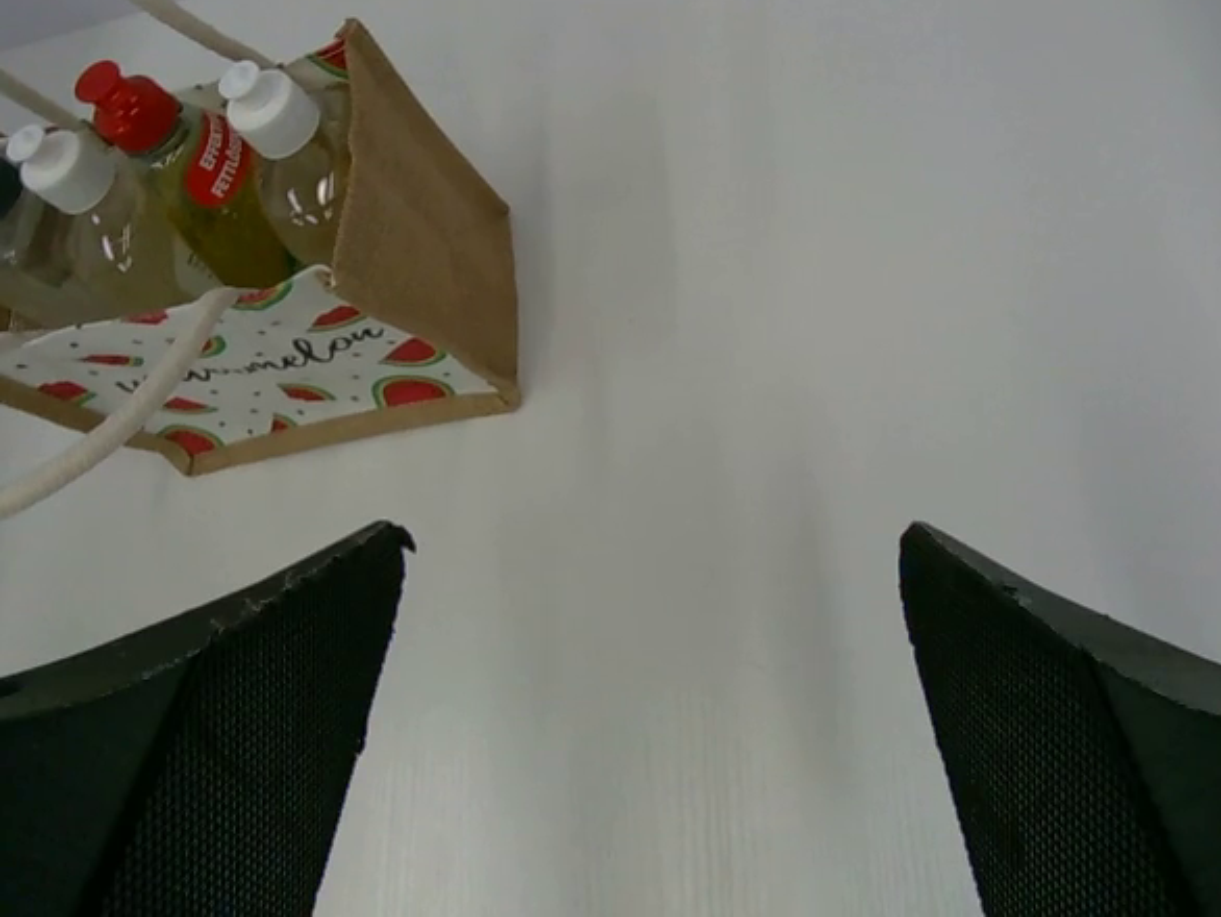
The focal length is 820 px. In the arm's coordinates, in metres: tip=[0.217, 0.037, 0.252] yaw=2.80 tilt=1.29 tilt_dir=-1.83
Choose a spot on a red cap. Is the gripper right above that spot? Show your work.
Red cap: pixel (136, 113)
Where the gripper would land: (793, 677)
Offset right in the image ≈ -0.223 m
Offset up in the image ≈ 0.195 m
Image right, in the arm's axes = (cos(yaw), sin(yaw)) = (cos(2.80), sin(2.80)) = (-0.942, 0.335)
Image up, in the arm's axes = (-sin(yaw), cos(yaw)) = (-0.335, -0.942)
Move = offset right × image right + offset up × image up = -0.223 × (-0.942, 0.335) + 0.195 × (-0.335, -0.942) = (0.145, -0.258) m
Goal = tip + move = (0.217, 0.037) + (0.145, -0.258) = (0.362, -0.221) m
Length of the move = √(0.145² + (-0.258)²) = 0.296 m
Lined up (within 0.02 m)? 0.296 ≥ 0.02, so no
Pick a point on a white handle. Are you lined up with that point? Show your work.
White handle: pixel (155, 390)
Where the gripper would land: (793, 677)
Offset right in the image ≈ -0.208 m
Offset up in the image ≈ 0.086 m
Image right, in the arm's axes = (cos(yaw), sin(yaw)) = (cos(2.80), sin(2.80)) = (-0.942, 0.335)
Image up, in the arm's axes = (-sin(yaw), cos(yaw)) = (-0.335, -0.942)
Move = offset right × image right + offset up × image up = -0.208 × (-0.942, 0.335) + 0.086 × (-0.335, -0.942) = (0.167, -0.151) m
Goal = tip + move = (0.217, 0.037) + (0.167, -0.151) = (0.384, -0.114) m
Length of the move = √(0.167² + (-0.151)²) = 0.225 m
Lined up (within 0.02 m)? 0.225 ≥ 0.02, so no
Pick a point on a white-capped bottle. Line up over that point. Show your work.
White-capped bottle: pixel (276, 115)
Where the gripper would land: (793, 677)
Offset right in the image ≈ -0.172 m
Offset up in the image ≈ 0.197 m
Image right, in the arm's axes = (cos(yaw), sin(yaw)) = (cos(2.80), sin(2.80)) = (-0.942, 0.335)
Image up, in the arm's axes = (-sin(yaw), cos(yaw)) = (-0.335, -0.942)
Move = offset right × image right + offset up × image up = -0.172 × (-0.942, 0.335) + 0.197 × (-0.335, -0.942) = (0.096, -0.243) m
Goal = tip + move = (0.217, 0.037) + (0.096, -0.243) = (0.313, -0.206) m
Length of the move = √(0.096² + (-0.243)²) = 0.261 m
Already lined up (within 0.02 m)? 0.261 ≥ 0.02, so no
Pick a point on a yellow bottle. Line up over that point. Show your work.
Yellow bottle: pixel (192, 161)
Where the gripper would land: (793, 677)
Offset right in the image ≈ -0.219 m
Offset up in the image ≈ 0.191 m
Image right, in the arm's axes = (cos(yaw), sin(yaw)) = (cos(2.80), sin(2.80)) = (-0.942, 0.335)
Image up, in the arm's axes = (-sin(yaw), cos(yaw)) = (-0.335, -0.942)
Move = offset right × image right + offset up × image up = -0.219 × (-0.942, 0.335) + 0.191 × (-0.335, -0.942) = (0.142, -0.253) m
Goal = tip + move = (0.217, 0.037) + (0.142, -0.253) = (0.359, -0.216) m
Length of the move = √(0.142² + (-0.253)²) = 0.290 m
Already lined up (within 0.02 m)? 0.290 ≥ 0.02, so no
